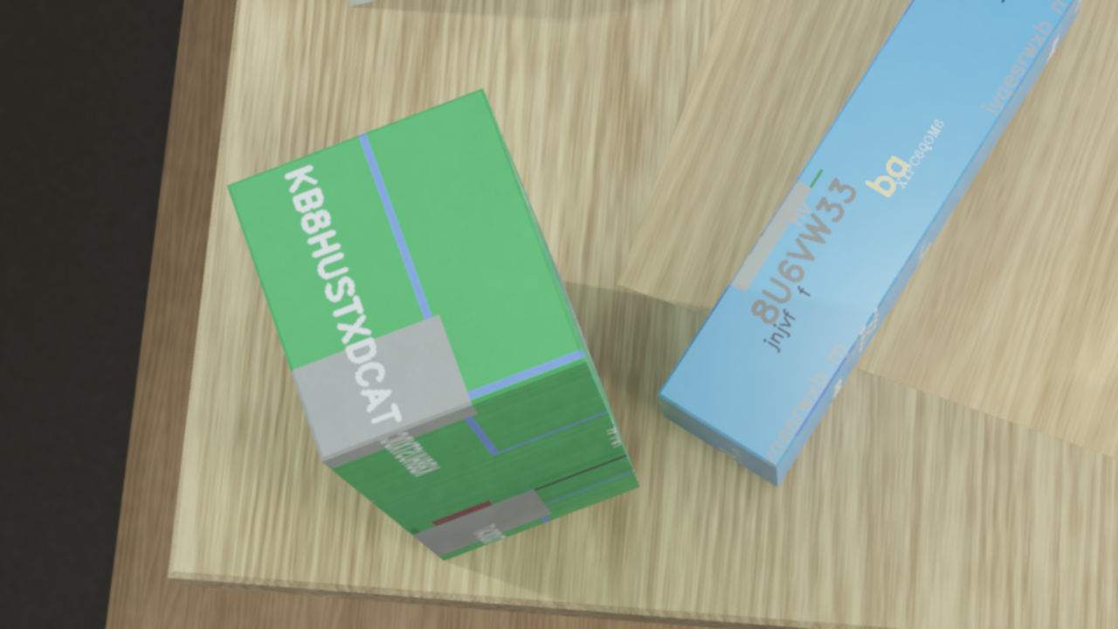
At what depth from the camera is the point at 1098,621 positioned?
2.409 ft

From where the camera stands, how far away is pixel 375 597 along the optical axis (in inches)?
30.46

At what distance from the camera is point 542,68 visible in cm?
78.9

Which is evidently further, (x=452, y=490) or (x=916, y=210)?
(x=916, y=210)

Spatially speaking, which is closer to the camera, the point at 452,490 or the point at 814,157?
the point at 452,490

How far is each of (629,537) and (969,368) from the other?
11.8 centimetres

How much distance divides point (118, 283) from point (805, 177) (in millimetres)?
813

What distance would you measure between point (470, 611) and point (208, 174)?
32.8 centimetres

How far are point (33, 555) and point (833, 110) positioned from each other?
711mm

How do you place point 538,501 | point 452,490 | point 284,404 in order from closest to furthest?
point 452,490 → point 538,501 → point 284,404

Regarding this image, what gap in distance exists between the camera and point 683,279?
2.523 ft

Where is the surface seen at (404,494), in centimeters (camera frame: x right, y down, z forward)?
(-4.0, 4.7, 63.2)

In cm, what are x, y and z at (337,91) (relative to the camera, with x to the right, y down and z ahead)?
(-7.3, -7.3, 79.4)

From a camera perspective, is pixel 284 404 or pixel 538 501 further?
pixel 284 404

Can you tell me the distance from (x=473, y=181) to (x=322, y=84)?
0.235 meters

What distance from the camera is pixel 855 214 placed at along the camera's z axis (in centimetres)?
72.8

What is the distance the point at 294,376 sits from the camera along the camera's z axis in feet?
1.854

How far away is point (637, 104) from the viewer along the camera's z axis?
0.783 metres

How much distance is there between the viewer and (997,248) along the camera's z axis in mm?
762

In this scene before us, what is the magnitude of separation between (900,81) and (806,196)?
46mm

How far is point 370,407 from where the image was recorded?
0.562 m

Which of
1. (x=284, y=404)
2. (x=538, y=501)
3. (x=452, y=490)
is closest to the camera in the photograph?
(x=452, y=490)

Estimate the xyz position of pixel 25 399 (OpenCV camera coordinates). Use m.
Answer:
(-0.289, 0.046, 1.313)
